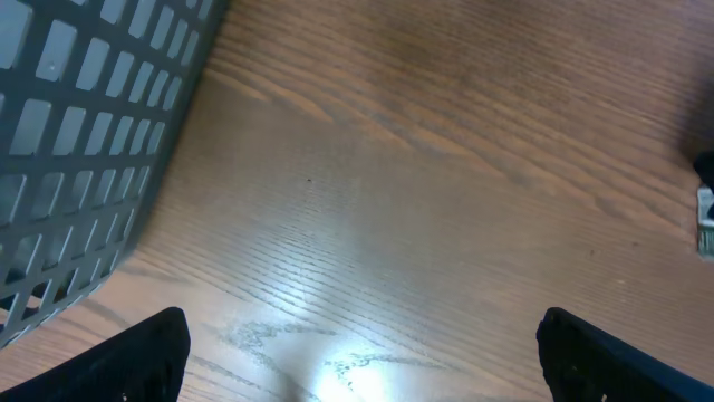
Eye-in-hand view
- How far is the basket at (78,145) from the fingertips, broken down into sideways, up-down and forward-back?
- Left 15.2 centimetres, then up 1.4 centimetres, then forward 11.7 centimetres.
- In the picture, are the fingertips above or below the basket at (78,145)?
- Below.
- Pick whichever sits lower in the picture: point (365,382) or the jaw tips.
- Point (365,382).
